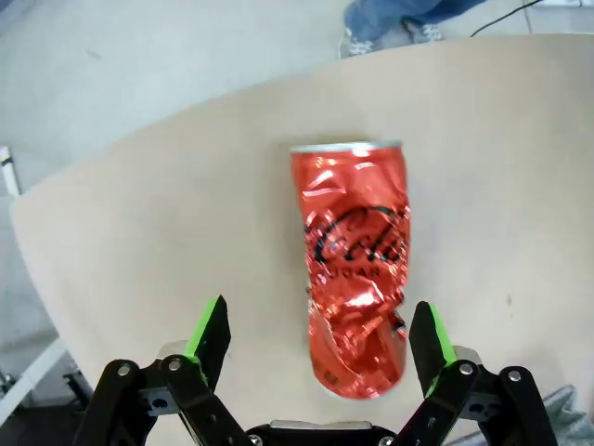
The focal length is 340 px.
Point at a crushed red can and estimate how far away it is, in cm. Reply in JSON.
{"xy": [351, 185], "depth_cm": 13.2}
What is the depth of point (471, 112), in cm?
16.7
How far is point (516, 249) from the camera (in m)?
0.19
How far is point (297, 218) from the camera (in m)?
0.18
